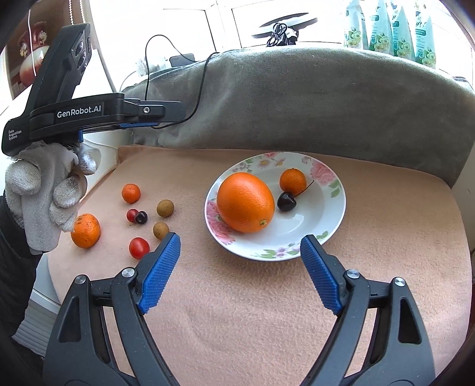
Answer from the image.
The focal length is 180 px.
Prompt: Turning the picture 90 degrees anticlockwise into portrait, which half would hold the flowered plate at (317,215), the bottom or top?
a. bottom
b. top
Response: b

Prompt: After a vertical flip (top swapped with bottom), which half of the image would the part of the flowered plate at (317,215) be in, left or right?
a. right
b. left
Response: a

